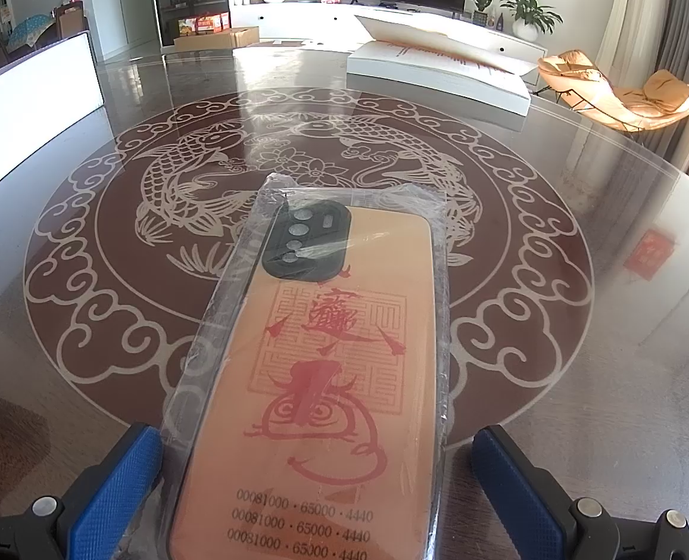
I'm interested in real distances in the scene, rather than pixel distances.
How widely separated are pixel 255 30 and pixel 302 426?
130.28 inches

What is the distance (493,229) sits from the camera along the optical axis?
0.190 metres

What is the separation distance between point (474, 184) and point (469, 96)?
20.1 cm

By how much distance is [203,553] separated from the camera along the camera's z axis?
69 millimetres

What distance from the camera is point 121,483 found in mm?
69

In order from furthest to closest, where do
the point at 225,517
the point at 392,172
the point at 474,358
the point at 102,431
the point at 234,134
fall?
the point at 234,134 → the point at 392,172 → the point at 474,358 → the point at 102,431 → the point at 225,517

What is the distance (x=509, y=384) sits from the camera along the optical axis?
127mm

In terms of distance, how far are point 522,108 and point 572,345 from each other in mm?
310

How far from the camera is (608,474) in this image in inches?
3.98

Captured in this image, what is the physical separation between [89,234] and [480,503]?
0.230m

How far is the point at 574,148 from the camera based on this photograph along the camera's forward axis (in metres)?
0.307

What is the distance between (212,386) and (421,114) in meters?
0.284

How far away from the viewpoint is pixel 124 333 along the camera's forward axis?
131 millimetres

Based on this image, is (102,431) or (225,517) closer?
(225,517)

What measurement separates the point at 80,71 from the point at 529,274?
46.5 centimetres

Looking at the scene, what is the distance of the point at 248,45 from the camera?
2503mm

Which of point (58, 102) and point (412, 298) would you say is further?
point (58, 102)

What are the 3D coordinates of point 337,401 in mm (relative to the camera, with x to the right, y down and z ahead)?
(-2, 35, 103)

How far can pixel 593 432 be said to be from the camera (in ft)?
0.372

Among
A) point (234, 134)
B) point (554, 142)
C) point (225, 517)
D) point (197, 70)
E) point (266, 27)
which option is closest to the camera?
point (225, 517)

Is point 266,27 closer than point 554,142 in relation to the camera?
No

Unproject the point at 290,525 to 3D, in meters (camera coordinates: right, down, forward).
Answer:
(-0.013, 0.061, 0.076)

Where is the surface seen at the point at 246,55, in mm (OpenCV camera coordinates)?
(-135, -337, 455)
